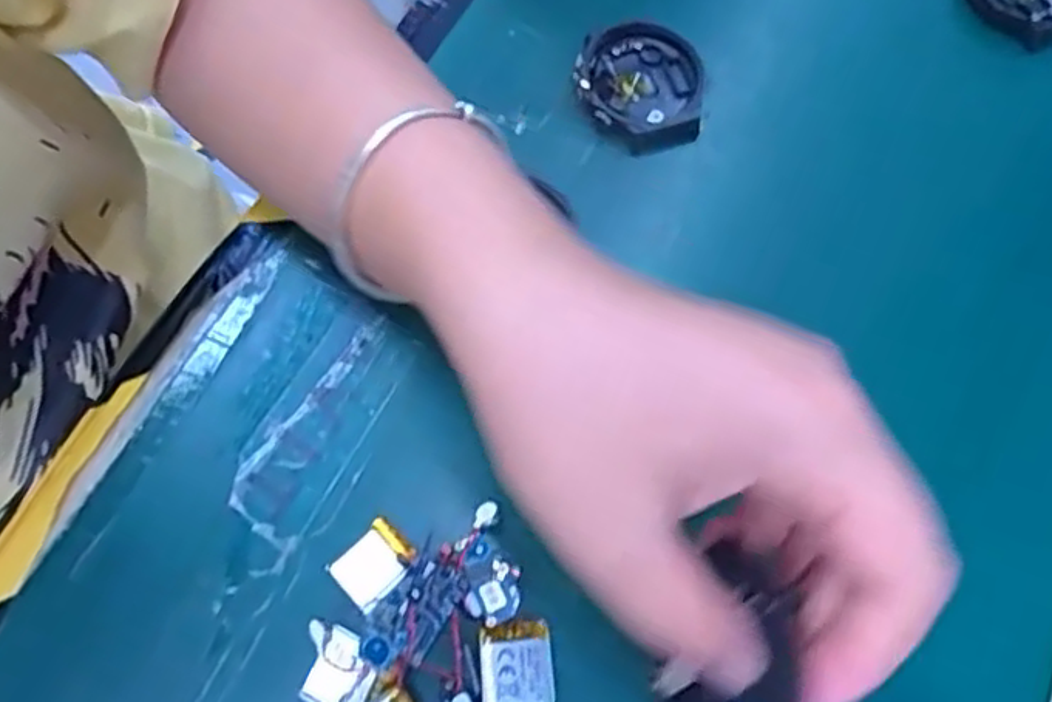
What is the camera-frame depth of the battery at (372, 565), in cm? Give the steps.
Opposite edges: (403, 536), (346, 595)
Real span across the view ≈ 2.5 cm
Span in pixels = √((403 - 346)² + (595 - 536)²) = 82 px
Focal length ≈ 870 px
Depth = focal length · real span / span in pixels = 870 · 2.5 / 82 = 26.5 cm
